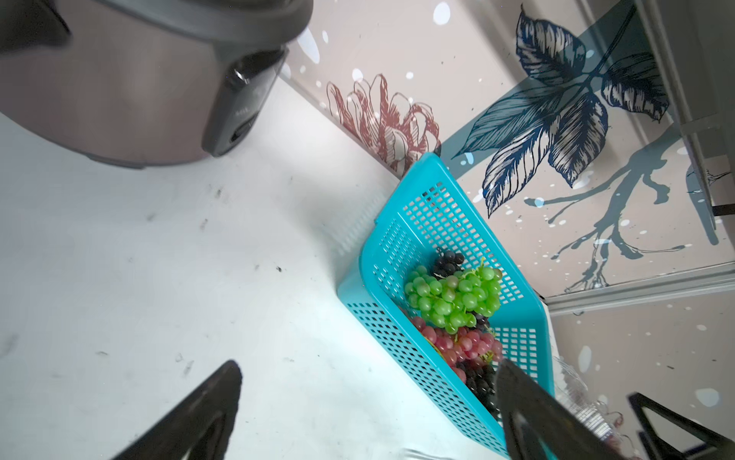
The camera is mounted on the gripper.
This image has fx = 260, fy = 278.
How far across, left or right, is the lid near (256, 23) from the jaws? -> Close to 2.4 in to the left.
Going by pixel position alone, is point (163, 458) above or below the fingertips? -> In the picture, point (163, 458) is below the fingertips.
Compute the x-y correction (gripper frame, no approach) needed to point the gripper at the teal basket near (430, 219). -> You'd move 4.3 in to the right and 4.0 in down.
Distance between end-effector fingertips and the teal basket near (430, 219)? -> It's 14.4 in.
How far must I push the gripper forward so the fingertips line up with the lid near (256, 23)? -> Estimated 4.5 in.
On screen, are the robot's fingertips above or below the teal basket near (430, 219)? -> In the image, the robot's fingertips are below the teal basket near (430, 219).
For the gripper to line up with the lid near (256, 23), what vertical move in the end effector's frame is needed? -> Jog 4.6 in up.
